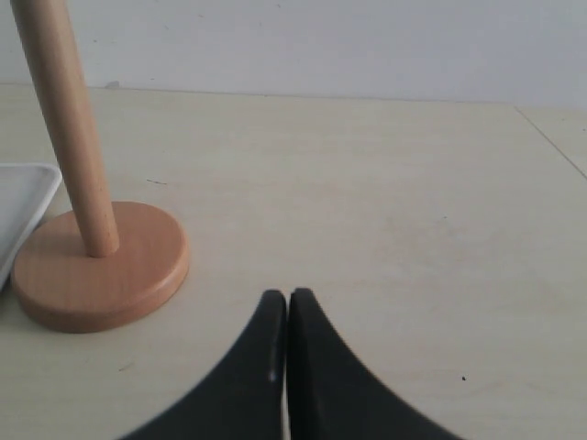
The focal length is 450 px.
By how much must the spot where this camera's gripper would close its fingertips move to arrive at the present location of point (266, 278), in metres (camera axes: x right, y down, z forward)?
(-0.020, 0.030, 0.241)

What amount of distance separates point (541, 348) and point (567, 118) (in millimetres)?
448

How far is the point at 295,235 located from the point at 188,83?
0.35 m

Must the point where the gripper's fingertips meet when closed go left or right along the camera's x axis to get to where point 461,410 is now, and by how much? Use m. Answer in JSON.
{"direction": "right", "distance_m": 0.104}

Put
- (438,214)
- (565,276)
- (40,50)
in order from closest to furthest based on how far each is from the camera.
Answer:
(40,50) → (565,276) → (438,214)

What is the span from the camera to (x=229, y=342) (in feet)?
1.02

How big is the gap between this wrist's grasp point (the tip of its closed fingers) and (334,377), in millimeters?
44

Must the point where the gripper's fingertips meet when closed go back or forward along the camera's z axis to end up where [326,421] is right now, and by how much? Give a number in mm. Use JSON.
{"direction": "back", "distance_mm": 57}

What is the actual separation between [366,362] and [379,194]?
20.4 cm

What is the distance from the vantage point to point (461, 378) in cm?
29.7

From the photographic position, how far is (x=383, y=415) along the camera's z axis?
6.5cm

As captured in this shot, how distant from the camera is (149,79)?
2.138ft

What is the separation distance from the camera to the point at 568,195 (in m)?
0.48

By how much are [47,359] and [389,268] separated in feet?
0.84

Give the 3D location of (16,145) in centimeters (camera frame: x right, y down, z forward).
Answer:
(-31.1, -6.3, 51.5)

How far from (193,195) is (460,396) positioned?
11.45 inches

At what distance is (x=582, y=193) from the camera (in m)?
0.49

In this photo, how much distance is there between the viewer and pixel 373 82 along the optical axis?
0.65 m

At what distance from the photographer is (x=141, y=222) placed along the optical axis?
0.38 metres

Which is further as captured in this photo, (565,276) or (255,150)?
(255,150)

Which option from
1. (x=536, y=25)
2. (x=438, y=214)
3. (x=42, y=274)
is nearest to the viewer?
(x=42, y=274)

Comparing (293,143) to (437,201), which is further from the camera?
(293,143)

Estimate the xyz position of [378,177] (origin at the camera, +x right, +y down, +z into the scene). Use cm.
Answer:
(9.4, -2.6, 49.5)

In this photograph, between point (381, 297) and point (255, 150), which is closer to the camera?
point (381, 297)

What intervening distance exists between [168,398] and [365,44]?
0.51 m

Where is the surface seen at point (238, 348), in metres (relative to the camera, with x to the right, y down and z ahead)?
(-0.010, 0.028, 0.086)

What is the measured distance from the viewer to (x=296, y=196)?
1.498 ft
